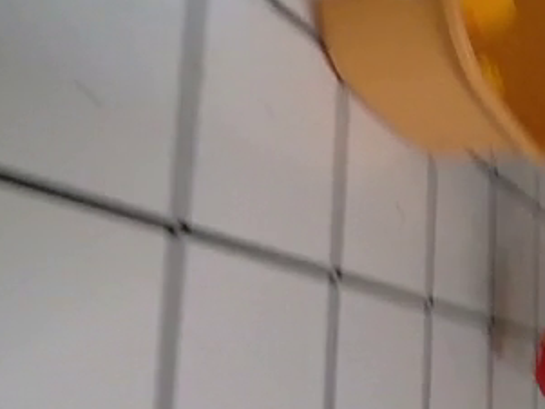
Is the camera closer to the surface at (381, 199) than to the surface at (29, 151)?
no
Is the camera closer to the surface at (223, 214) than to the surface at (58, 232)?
no
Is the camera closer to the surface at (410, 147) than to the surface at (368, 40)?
no
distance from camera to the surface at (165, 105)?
The depth is 0.235 metres.
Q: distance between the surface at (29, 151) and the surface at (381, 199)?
Straight line: 0.202 metres.
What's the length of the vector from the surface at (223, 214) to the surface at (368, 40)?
Somewhere around 0.101 metres.
